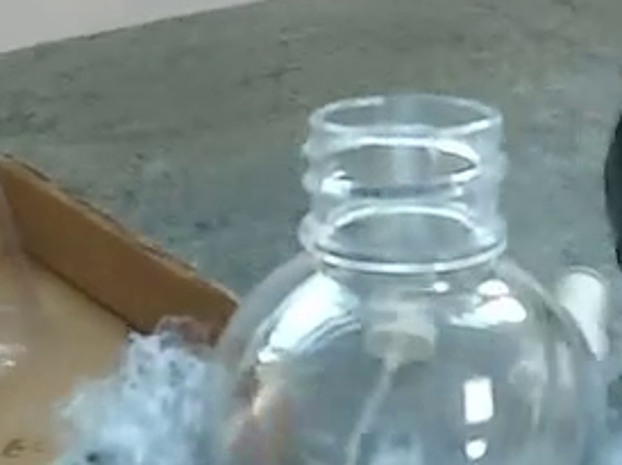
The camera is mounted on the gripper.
[request] how far away is the spot at pixel (60, 386) from the camera in this shot
Measure in centimeters.
[reply] ~31.8 cm
[request] How much greater is the camera distance to the spot at pixel (486, 60) than to the spot at pixel (39, 339), in centimeters?
[reply] ~11.6 cm
[request] Kindly provide the distance between the spot at pixel (350, 37) and the spot at pixel (257, 94). Measure in centimeters.
[reply] ~5.9 cm
